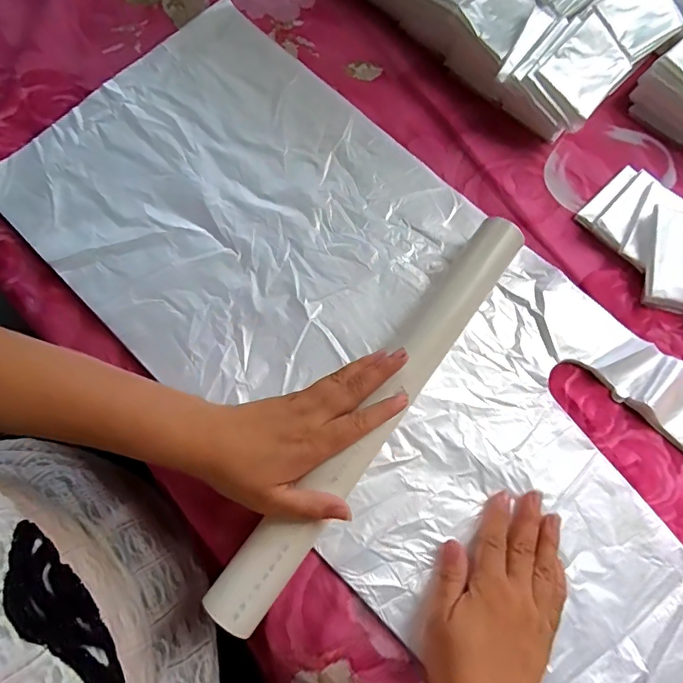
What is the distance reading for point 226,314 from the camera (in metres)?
0.404

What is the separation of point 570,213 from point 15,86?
1.723 feet

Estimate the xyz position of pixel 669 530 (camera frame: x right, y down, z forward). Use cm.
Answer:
(24.5, 14.1, 36.5)

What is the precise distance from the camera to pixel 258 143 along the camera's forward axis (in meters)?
0.455

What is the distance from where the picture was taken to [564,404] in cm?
39.7

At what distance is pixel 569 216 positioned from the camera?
45.0 cm

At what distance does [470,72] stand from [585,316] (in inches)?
10.12

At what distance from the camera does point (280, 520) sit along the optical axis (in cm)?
32.6

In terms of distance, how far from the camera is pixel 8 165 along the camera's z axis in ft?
1.406

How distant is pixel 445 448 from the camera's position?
38.0 centimetres

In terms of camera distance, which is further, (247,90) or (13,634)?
(247,90)

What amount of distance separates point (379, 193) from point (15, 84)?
1.159ft

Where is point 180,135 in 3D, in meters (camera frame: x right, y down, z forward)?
(-0.151, -0.192, 0.456)

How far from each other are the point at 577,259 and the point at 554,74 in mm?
163

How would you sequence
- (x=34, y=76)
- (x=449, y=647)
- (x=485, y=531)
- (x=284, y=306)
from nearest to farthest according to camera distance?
1. (x=449, y=647)
2. (x=485, y=531)
3. (x=284, y=306)
4. (x=34, y=76)

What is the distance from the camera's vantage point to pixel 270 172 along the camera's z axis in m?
0.445

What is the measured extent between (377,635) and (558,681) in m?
0.126

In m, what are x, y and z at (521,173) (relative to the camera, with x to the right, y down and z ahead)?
(0.170, -0.159, 0.462)

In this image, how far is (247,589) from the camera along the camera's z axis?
0.310m

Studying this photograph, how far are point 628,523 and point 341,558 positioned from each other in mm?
216

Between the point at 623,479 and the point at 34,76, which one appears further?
the point at 34,76

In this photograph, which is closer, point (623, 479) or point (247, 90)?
point (623, 479)

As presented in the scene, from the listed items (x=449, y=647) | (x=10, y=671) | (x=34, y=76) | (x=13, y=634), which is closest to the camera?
(x=10, y=671)
